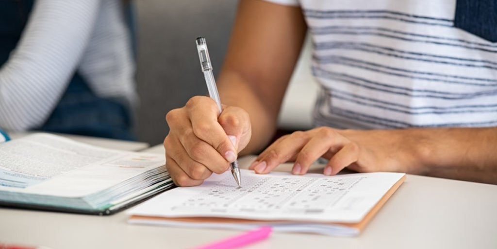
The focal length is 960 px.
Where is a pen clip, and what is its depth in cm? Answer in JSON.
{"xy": [204, 54], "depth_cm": 76.4}
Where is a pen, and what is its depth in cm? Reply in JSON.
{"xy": [214, 91], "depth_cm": 76.8}
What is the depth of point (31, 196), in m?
0.719
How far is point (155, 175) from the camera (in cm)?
77.4
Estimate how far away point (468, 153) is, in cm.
83.5
